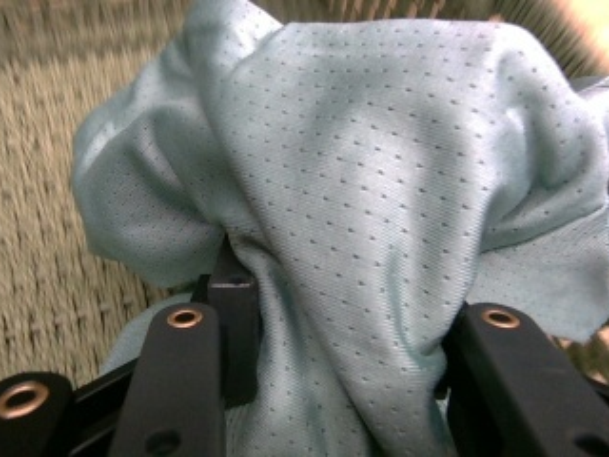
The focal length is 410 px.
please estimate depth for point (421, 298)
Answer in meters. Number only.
0.075
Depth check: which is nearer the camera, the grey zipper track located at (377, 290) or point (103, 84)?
Grey zipper track not visible
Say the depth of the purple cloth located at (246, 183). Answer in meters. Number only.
Not in view
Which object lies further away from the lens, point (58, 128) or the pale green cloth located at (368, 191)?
point (58, 128)
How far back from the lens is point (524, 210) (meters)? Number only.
0.087
